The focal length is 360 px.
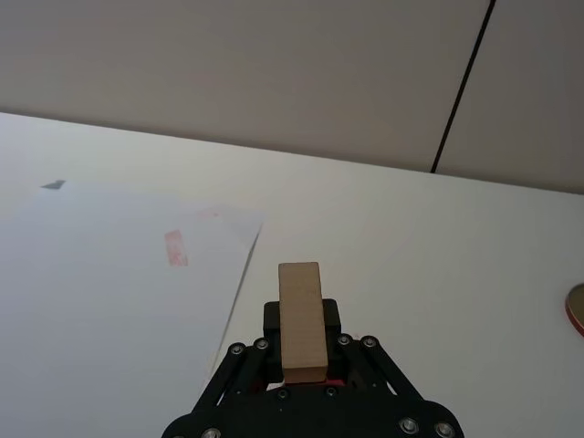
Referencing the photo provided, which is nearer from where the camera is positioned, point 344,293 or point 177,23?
point 344,293

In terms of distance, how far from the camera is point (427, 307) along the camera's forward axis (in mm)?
260

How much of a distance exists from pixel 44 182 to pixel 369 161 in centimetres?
32.5

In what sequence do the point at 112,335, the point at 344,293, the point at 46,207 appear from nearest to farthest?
the point at 112,335, the point at 344,293, the point at 46,207

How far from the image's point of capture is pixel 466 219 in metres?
0.329

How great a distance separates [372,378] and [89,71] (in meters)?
0.408

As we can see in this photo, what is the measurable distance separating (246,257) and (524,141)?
28.7 cm

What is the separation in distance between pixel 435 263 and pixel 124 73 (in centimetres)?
35.5

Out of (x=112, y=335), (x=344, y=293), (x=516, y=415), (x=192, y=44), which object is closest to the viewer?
(x=516, y=415)

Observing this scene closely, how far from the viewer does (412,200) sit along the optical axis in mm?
346

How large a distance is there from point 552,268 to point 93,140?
0.460 metres

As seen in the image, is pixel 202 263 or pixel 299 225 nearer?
pixel 202 263

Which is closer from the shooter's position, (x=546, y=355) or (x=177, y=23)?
(x=546, y=355)

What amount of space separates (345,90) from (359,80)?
0.017 m

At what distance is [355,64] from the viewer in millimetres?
325

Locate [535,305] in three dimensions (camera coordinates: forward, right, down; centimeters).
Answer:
(26.4, 18.1, 6.4)

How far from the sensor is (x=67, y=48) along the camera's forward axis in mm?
365

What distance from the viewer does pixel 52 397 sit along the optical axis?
204 mm

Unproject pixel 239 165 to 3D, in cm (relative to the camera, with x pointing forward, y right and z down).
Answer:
(37.3, -5.3, -5.6)

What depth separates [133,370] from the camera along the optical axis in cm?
21.8

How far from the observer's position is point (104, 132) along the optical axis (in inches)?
16.00

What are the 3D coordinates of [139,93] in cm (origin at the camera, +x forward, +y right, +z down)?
(38.5, -16.3, -13.6)

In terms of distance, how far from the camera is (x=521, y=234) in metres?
0.318
